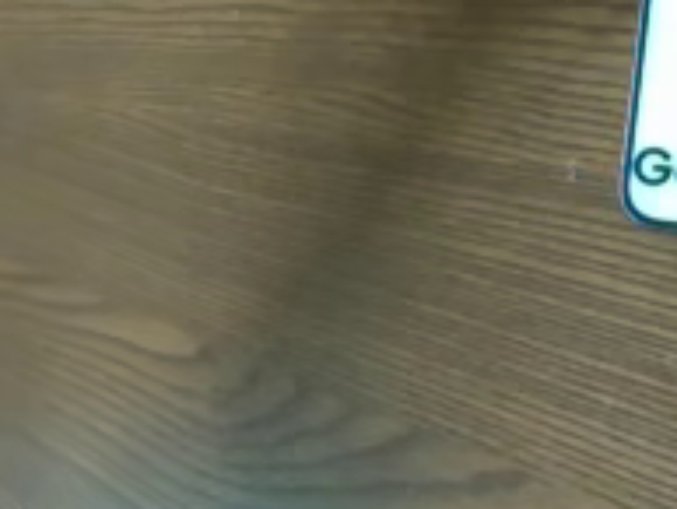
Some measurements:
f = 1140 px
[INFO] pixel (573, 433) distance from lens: 33.2 cm.
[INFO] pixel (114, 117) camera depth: 57.4 cm.
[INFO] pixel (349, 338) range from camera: 41.5 cm.
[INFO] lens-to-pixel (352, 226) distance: 42.1 cm.
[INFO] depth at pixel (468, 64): 38.5 cm.
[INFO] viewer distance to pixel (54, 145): 62.2 cm.
